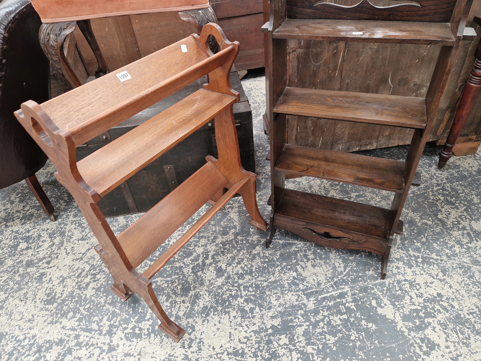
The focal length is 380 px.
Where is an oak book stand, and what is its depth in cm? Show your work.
Pixel: (145, 148)
Endpoints: (123, 297), (166, 47)
Size in pixels = √((166 − 123)² + (297 − 47)²) = 254 px
Real size ≈ 68.0 cm
Depth = focal length × real size / size in pixels = 380 × 68.0 / 254 = 101.7 cm
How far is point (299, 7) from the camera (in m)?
1.000
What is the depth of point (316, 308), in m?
1.171
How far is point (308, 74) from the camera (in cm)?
136.8
